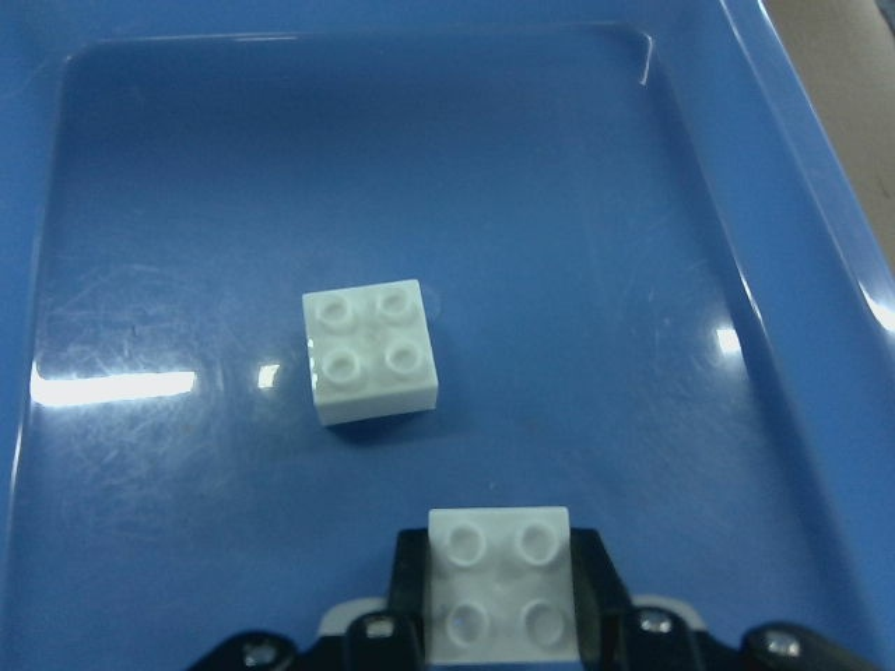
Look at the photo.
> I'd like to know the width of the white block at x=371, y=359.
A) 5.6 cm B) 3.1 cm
B
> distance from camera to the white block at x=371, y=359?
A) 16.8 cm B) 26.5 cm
A
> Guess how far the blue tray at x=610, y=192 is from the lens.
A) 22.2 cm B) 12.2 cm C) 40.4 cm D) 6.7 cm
A
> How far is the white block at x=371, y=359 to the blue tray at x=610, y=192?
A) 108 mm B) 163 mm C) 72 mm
A
